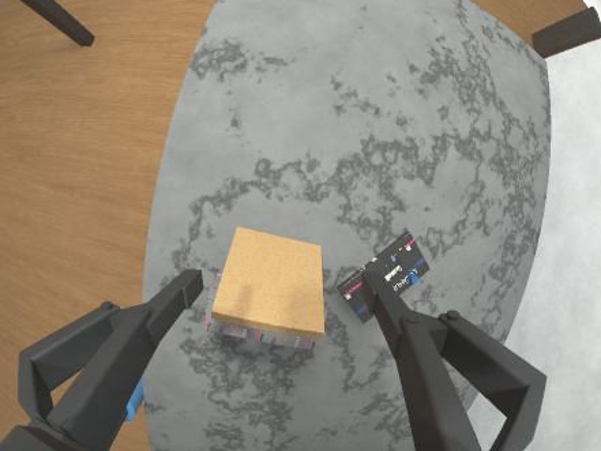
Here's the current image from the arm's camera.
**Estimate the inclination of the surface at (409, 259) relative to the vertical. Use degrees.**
90

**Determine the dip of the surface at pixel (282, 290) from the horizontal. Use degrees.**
58

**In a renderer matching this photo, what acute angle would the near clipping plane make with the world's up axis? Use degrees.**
80

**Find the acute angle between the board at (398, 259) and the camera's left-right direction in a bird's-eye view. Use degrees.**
36

